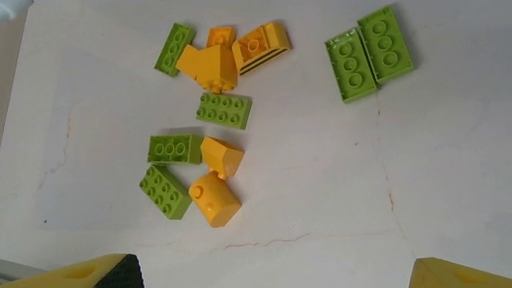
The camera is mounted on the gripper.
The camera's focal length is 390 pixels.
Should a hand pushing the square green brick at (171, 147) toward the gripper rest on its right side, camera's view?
no

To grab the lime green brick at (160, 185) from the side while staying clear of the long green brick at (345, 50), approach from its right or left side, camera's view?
left

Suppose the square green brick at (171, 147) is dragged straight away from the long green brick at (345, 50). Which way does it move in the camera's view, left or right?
left

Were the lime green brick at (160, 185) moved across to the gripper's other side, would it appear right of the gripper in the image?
yes

